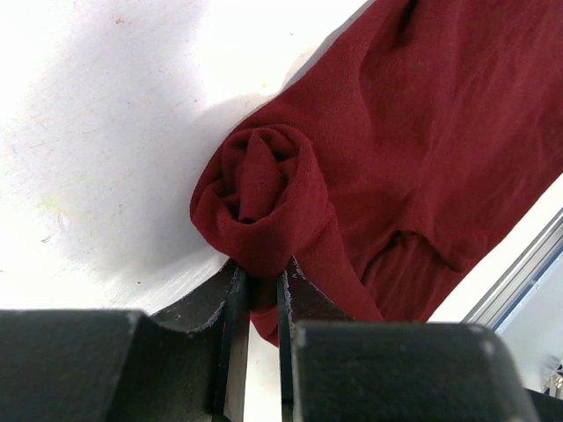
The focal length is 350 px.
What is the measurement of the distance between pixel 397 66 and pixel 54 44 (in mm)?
133

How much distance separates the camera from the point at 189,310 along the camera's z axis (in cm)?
7.9

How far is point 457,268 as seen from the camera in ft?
0.851

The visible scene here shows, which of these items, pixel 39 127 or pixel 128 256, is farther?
pixel 128 256

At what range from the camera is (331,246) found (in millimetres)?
165

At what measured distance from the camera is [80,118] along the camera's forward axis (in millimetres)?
111

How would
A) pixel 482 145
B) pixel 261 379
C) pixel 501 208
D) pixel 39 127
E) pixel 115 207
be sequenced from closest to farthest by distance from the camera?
pixel 261 379, pixel 39 127, pixel 115 207, pixel 482 145, pixel 501 208

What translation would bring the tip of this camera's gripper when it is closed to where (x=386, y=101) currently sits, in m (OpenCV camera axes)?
(0.056, -0.071, 0.013)

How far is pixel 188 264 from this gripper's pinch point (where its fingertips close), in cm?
3.5

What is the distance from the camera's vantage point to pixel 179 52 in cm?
11.9

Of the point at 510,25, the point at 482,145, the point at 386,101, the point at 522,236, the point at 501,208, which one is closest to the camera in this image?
the point at 386,101

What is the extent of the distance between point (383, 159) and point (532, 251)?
315 millimetres

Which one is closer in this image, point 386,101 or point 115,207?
point 115,207

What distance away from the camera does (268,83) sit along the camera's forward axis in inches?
5.55

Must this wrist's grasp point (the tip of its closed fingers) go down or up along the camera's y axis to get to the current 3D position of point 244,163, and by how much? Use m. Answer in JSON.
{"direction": "up", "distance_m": 0.037}

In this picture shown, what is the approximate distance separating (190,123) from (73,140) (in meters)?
0.040

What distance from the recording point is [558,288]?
1.568 feet

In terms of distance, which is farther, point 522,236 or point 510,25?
point 522,236

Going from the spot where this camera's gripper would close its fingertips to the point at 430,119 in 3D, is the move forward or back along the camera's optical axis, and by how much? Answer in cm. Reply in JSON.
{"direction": "forward", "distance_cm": 2.6}

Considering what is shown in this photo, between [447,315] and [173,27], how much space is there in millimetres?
324

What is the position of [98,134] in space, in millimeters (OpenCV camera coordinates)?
(-62, -27, 115)

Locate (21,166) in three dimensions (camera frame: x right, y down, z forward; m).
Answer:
(-0.082, -0.015, 0.107)

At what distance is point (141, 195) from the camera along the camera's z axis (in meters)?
0.131

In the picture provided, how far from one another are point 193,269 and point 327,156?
0.260 ft

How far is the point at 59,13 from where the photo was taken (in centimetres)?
9.9

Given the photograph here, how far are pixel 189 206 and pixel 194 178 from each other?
0.45 inches

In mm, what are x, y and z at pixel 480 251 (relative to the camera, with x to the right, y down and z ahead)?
(158, 31, 270)
